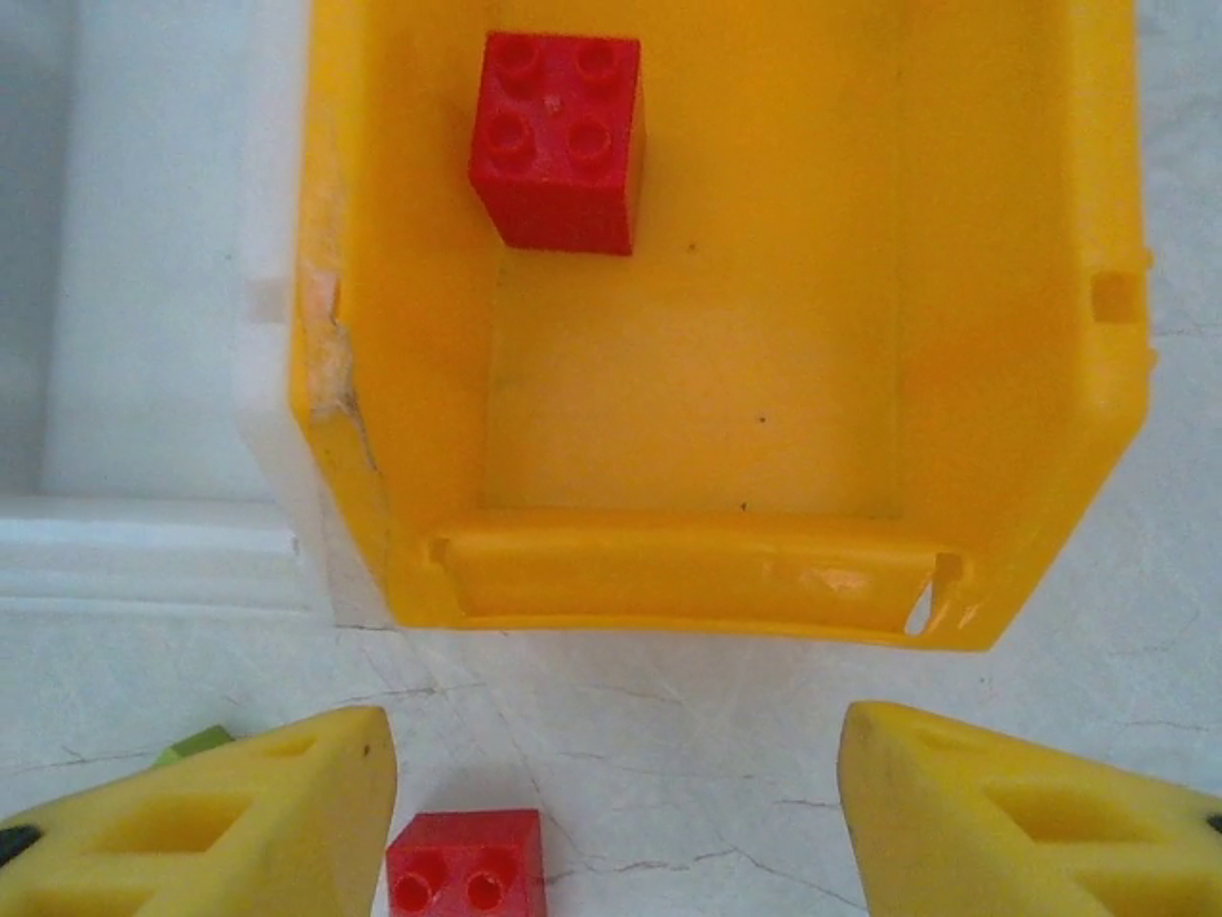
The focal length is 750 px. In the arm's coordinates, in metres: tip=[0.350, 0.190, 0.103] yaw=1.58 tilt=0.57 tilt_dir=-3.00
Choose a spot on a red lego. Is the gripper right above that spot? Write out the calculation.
Red lego: pixel (464, 883)
Going straight down, the gripper lands at: (644, 645)
Gap right in the picture ≈ -0.038 m
Gap up in the picture ≈ -0.048 m
Picture right, in the arm's axes = (cos(yaw), sin(yaw)) = (cos(1.58), sin(1.58)) = (-0.009, 1.000)
Picture up, in the arm's axes = (-sin(yaw), cos(yaw)) = (-1.000, -0.009)
Move = gap right × picture right + gap up × picture up = -0.038 × (-0.009, 1.000) + (-0.048) × (-1.000, -0.009) = (0.048, -0.038) m
New position = tip + move = (0.350, 0.190) + (0.048, -0.038) = (0.398, 0.152) m
Distance to move = √(0.048² + (-0.038)²) = 0.061 m
Lined up (within 0.02 m)? 0.061 ≥ 0.02, so no
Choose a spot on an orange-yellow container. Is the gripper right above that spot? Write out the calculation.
Orange-yellow container: pixel (993, 287)
Going straight down, the gripper lands at: (644, 645)
Gap right in the picture ≈ 0.063 m
Gap up in the picture ≈ 0.067 m
Picture right, in the arm's axes = (cos(yaw), sin(yaw)) = (cos(1.58), sin(1.58)) = (-0.009, 1.000)
Picture up, in the arm's axes = (-sin(yaw), cos(yaw)) = (-1.000, -0.009)
Move = gap right × picture right + gap up × picture up = 0.063 × (-0.009, 1.000) + 0.067 × (-1.000, -0.009) = (-0.068, 0.062) m
New position = tip + move = (0.350, 0.190) + (-0.068, 0.062) = (0.282, 0.252) m
Distance to move = √((-0.068)² + 0.062²) = 0.092 m
Lined up (within 0.02 m)? 0.092 ≥ 0.02, so no
